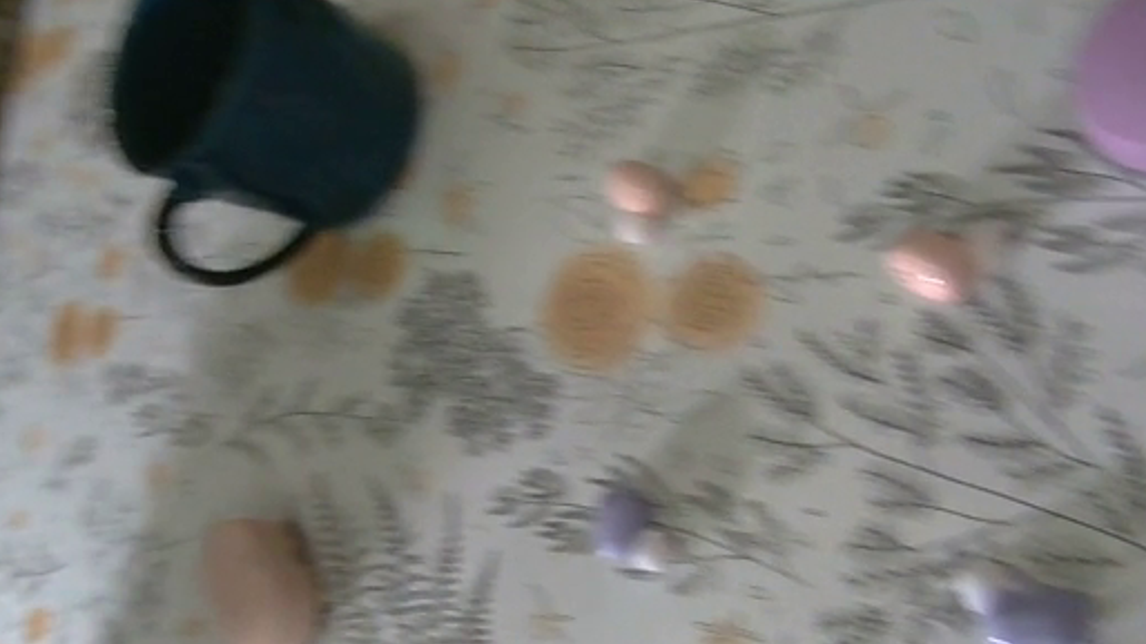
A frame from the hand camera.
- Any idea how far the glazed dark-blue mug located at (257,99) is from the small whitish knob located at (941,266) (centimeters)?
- 21.4 cm
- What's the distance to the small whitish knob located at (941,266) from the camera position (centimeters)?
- 21.2 cm
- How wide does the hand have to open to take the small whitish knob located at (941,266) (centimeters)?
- 1.7 cm
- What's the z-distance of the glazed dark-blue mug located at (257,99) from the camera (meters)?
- 0.284 m
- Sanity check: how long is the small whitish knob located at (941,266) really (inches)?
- 1.0 in
